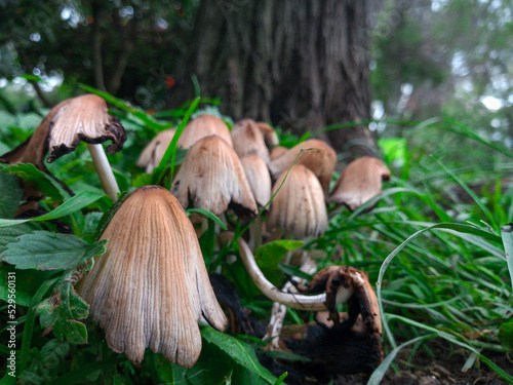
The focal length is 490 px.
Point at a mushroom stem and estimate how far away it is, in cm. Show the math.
Location: (275, 291)
Endpoints: (240, 256), (325, 309)
Size in the image = sqrt((325 - 240)**2 + (309 - 256)**2) = 100 px
Real size ~ 3.3 cm
Depth = focal length * real size / size in the image = 490 * 3.3 / 100 = 16.2 cm
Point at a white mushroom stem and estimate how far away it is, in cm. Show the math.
Location: (282, 308)
Endpoints: (269, 347), (309, 257)
Size in the image = sqrt((309 - 269)**2 + (347 - 257)**2) = 98 px
Real size ~ 3.4 cm
Depth = focal length * real size / size in the image = 490 * 3.4 / 98 = 17.0 cm
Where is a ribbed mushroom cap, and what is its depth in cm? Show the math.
Location: (151, 280)
Endpoints: (141, 188), (167, 358)
Size in the image = sqrt((167 - 141)**2 + (358 - 188)**2) = 172 px
Real size ~ 4.4 cm
Depth = focal length * real size / size in the image = 490 * 4.4 / 172 = 12.5 cm
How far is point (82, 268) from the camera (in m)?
0.13
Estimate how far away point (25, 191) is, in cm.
16.0
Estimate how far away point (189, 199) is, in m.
0.17
